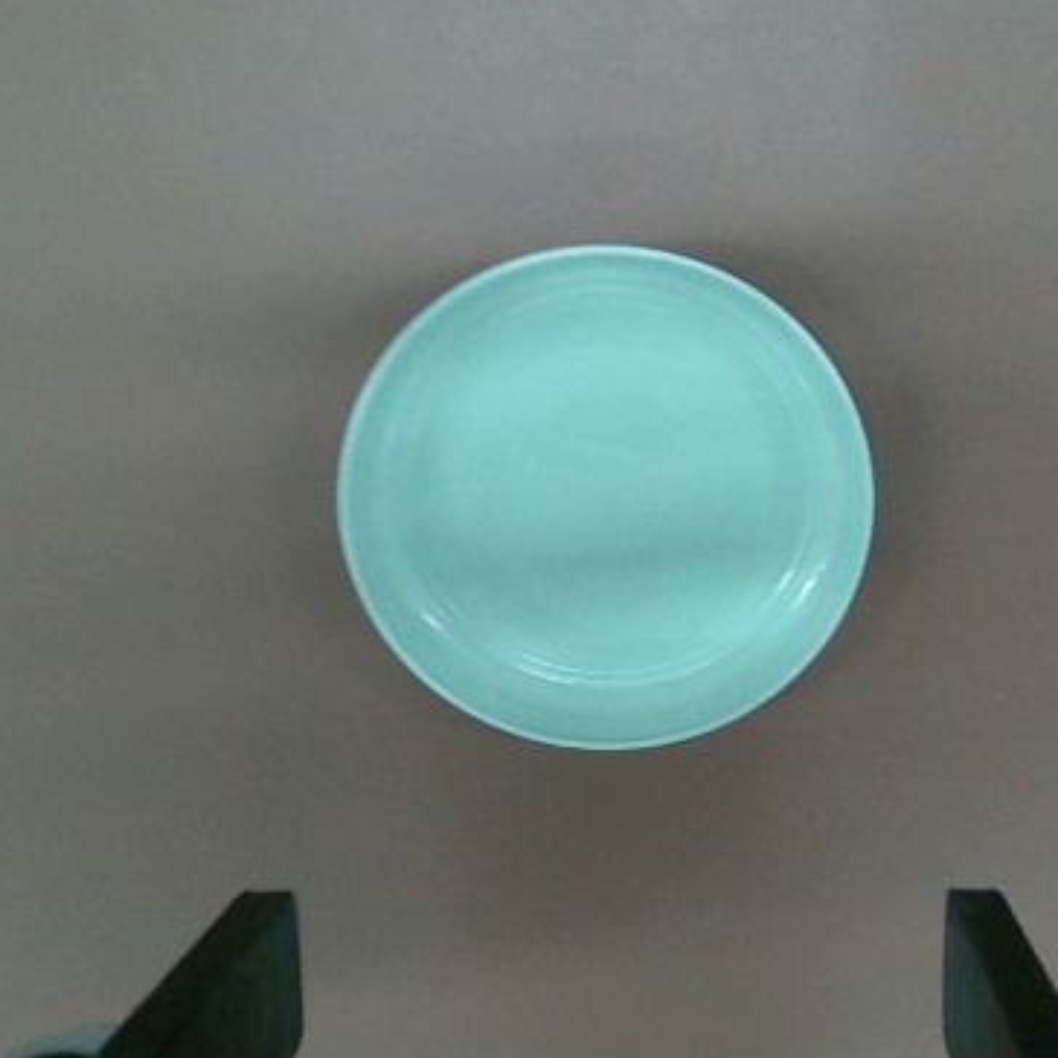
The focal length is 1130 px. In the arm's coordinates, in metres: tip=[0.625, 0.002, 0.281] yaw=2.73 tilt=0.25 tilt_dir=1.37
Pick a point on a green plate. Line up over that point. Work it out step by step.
Green plate: at (606, 478)
Going straight down, the gripper lands at: (626, 413)
Offset right in the picture ≈ -0.008 m
Offset up in the picture ≈ -0.026 m
Picture right, in the arm's axes = (cos(yaw), sin(yaw)) = (cos(2.73), sin(2.73)) = (-0.916, 0.400)
Picture up, in the arm's axes = (-sin(yaw), cos(yaw)) = (-0.400, -0.916)
Move = offset right × picture right + offset up × picture up = -0.008 × (-0.916, 0.400) + (-0.026) × (-0.400, -0.916) = (0.018, 0.021) m
Goal = tip + move = (0.625, 0.002) + (0.018, 0.021) = (0.643, 0.023) m
Distance to move = √(0.018² + 0.021²) = 0.028 m
Lined up already (within 0.02 m)? 0.028 ≥ 0.02, so no
